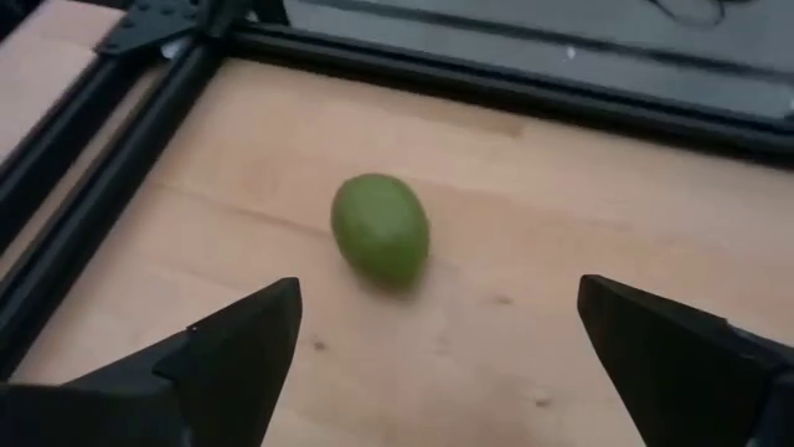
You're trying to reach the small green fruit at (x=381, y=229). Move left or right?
Left

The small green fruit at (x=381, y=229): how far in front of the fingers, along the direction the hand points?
7.7 centimetres

